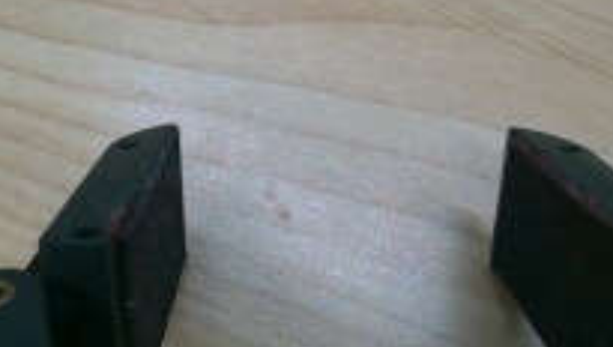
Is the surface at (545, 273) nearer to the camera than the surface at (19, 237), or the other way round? the surface at (545, 273)
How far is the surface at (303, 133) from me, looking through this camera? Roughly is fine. 12 centimetres
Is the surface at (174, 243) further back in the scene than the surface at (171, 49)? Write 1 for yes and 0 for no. 0
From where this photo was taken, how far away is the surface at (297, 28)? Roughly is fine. 14 centimetres
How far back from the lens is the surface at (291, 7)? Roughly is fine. 14 centimetres
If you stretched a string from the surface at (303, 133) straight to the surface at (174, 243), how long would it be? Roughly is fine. 4 centimetres
